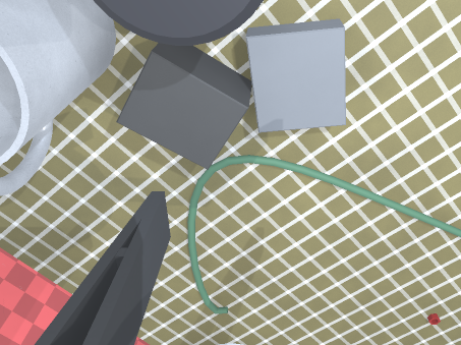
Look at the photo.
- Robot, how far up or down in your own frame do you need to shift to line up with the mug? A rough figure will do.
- Move 3 cm up.
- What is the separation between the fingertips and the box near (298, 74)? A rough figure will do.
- About 14 cm from the box near (298, 74).
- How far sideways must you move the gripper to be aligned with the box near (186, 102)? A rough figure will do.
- That's 7 cm to the left.
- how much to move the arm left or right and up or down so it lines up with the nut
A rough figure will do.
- Translate 13 cm to the right and 25 cm down.
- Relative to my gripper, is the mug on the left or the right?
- Left, I think.
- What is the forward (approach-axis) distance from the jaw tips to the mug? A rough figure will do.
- About 7 cm.
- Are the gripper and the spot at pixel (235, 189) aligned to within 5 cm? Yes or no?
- No
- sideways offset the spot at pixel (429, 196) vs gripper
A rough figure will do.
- Around 10 cm to the right.
